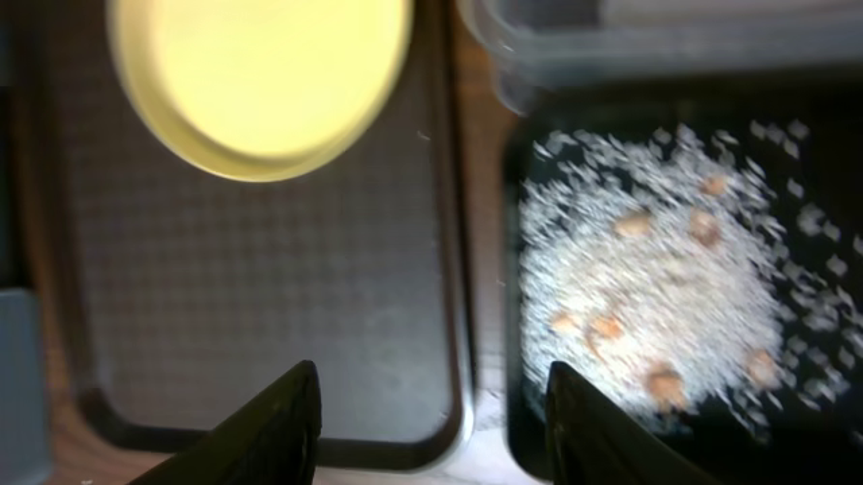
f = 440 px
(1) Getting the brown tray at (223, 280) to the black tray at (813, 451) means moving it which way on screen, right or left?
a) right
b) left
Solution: a
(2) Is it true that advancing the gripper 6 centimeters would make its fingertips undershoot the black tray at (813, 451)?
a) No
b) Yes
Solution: b
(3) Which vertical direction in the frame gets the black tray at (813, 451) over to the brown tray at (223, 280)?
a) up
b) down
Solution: a
